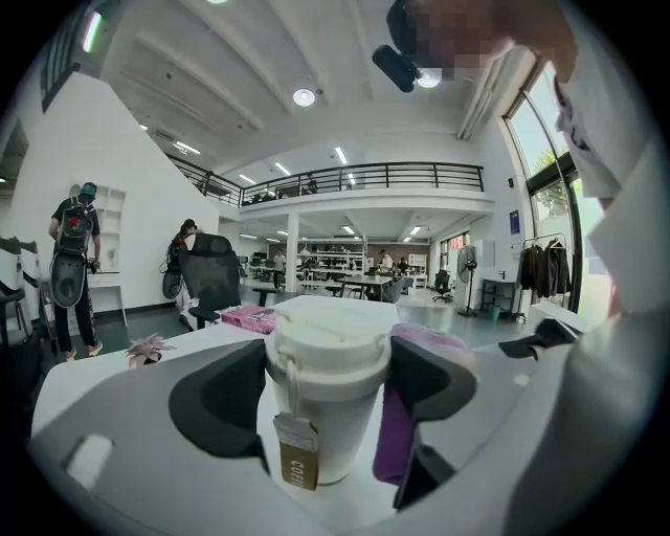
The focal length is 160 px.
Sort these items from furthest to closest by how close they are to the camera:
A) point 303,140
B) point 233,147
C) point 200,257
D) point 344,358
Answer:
1. point 233,147
2. point 303,140
3. point 200,257
4. point 344,358

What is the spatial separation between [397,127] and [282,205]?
14.111ft

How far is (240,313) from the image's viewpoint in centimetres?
52.7

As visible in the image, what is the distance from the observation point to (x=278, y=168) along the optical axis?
6.626 metres

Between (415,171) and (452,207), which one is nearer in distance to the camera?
(452,207)

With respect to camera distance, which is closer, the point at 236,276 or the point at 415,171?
the point at 236,276

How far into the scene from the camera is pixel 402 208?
11.704ft

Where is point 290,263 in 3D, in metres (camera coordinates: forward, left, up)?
(4.382, 1.124, 0.069)

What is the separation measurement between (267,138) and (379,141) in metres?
4.246

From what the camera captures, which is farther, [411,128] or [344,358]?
[411,128]

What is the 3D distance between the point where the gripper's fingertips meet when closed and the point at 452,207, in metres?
4.447

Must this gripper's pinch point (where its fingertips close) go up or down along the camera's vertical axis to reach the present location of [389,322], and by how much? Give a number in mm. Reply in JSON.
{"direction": "down", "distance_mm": 180}

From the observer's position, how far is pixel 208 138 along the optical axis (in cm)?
448.4

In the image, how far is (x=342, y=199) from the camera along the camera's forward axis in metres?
3.917

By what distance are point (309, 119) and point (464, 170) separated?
17.044ft

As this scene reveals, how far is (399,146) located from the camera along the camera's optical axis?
146.86 inches

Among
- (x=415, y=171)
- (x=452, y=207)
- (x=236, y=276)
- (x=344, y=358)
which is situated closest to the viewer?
(x=344, y=358)

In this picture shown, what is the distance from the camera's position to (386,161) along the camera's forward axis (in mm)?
3861

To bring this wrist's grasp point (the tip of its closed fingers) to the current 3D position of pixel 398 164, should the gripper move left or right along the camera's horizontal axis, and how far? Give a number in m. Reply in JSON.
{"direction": "right", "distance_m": 1.830}

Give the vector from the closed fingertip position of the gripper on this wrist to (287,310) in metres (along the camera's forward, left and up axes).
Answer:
(0.610, 0.211, -0.159)

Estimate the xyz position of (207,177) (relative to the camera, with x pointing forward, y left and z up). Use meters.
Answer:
(3.880, 3.892, 2.815)

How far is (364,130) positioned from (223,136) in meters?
5.637

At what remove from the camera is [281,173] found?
23.326ft

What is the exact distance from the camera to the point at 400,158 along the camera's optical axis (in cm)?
372.3

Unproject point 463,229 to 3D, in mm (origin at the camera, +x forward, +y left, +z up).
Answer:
(4235, -4382, 1187)

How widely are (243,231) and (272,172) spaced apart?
339.9 centimetres

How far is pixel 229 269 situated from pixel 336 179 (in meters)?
4.346
